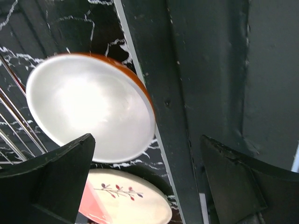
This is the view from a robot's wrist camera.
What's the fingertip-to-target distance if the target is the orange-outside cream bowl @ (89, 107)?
The distance from the fingertips to the orange-outside cream bowl @ (89, 107) is 8.1 centimetres.
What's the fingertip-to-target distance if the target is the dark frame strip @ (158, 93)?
The distance from the fingertips to the dark frame strip @ (158, 93) is 7.0 centimetres.
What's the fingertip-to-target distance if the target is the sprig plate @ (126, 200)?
The distance from the fingertips to the sprig plate @ (126, 200) is 24.5 centimetres.
